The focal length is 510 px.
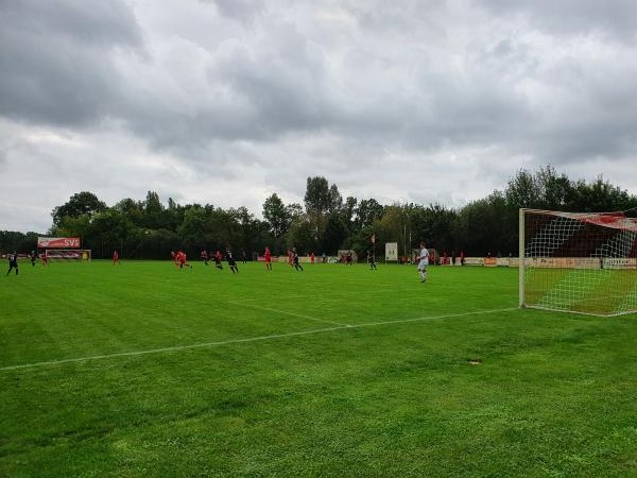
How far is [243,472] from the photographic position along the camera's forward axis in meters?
4.06

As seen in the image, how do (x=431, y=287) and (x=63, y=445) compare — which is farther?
(x=431, y=287)

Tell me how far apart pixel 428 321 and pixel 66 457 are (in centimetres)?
878

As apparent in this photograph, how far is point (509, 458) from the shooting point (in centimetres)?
427

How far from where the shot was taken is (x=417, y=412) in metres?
5.38

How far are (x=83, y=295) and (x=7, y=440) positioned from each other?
15.3m

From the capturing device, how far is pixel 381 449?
14.6ft

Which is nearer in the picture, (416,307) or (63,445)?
(63,445)

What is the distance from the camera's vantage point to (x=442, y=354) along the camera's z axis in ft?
27.1

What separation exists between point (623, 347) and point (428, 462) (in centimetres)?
620

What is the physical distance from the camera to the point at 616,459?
13.9 feet

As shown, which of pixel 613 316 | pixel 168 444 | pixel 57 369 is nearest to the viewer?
pixel 168 444

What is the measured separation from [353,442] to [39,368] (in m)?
5.31

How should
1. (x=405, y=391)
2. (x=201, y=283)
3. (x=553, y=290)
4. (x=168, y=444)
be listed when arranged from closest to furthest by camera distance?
(x=168, y=444), (x=405, y=391), (x=553, y=290), (x=201, y=283)

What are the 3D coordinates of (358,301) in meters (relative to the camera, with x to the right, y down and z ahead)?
(1.27, 1.98, 16.44)

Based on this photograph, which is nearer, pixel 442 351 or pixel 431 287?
pixel 442 351

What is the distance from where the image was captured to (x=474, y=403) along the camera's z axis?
18.7ft

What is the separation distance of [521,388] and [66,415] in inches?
205

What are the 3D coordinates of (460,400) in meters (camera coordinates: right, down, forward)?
(1.59, 1.82, 5.78)

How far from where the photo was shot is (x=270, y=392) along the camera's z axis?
243 inches

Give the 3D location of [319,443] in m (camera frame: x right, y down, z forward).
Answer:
(0.00, 1.83, 4.60)

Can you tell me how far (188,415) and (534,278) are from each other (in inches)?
1025

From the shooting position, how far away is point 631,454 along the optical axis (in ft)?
14.2
